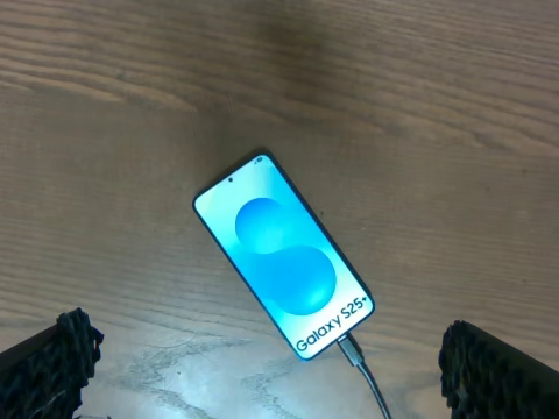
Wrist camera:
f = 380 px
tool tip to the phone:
8.0 inches.
